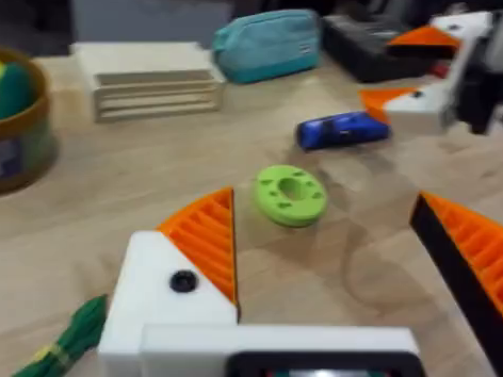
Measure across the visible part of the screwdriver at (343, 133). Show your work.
True size ≈ 4.6 cm
Opposite edges: (340, 114), (345, 145)
Size in pixels = sqrt((345 - 340)^2 + (145 - 114)^2) = 31 px
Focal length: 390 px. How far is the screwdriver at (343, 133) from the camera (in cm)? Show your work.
Distance = focal length * true size / size in pixels = 390 * 4.6 / 31 = 57.9 cm
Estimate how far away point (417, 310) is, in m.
0.42
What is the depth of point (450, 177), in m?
0.61
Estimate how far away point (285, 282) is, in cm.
40.4
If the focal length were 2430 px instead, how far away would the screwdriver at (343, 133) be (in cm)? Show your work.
Distance = focal length * true size / size in pixels = 2430 * 4.6 / 31 = 360.6 cm
